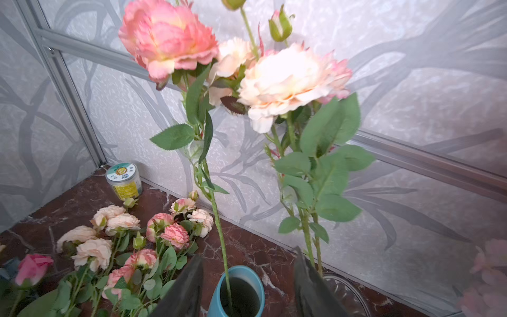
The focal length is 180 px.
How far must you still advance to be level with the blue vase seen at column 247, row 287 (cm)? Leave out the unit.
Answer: 11.3
